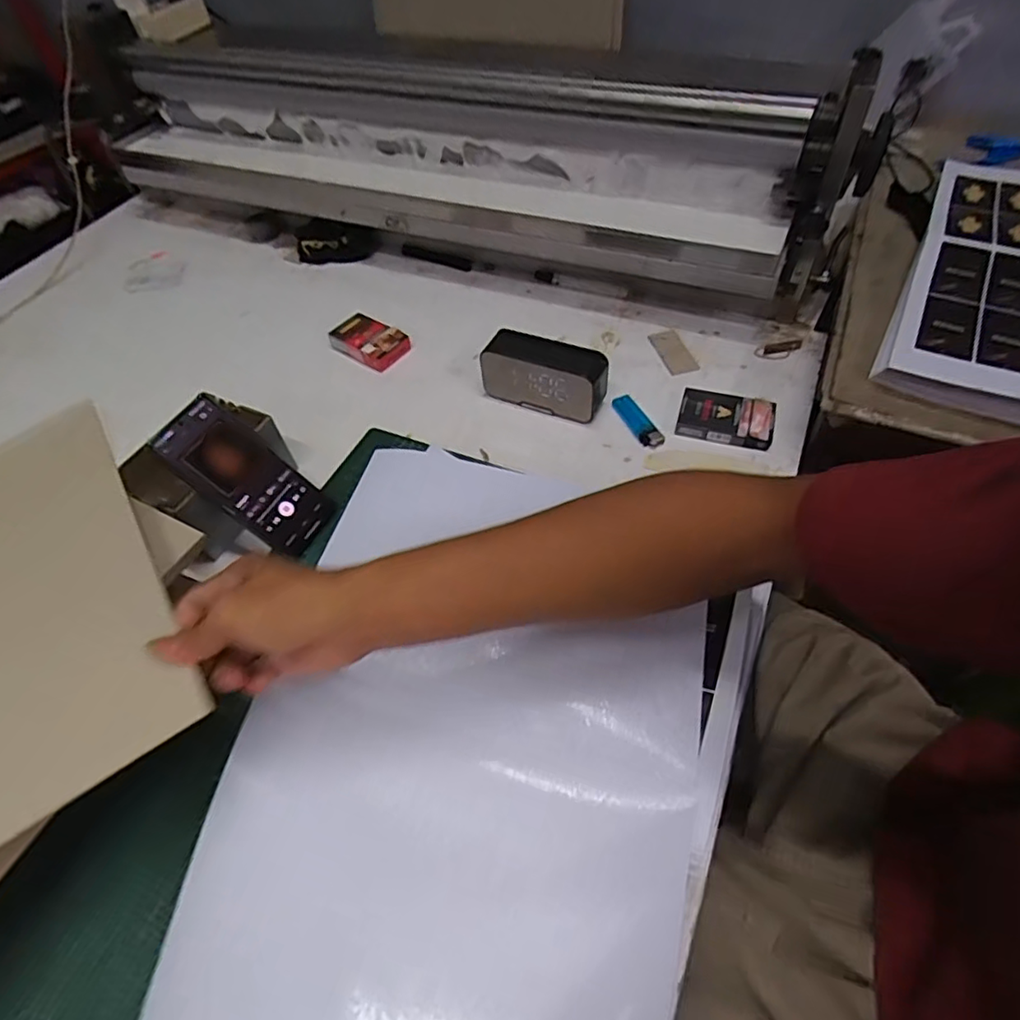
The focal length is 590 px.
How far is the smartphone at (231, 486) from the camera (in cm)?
56.4
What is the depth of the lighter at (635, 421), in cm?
67.1
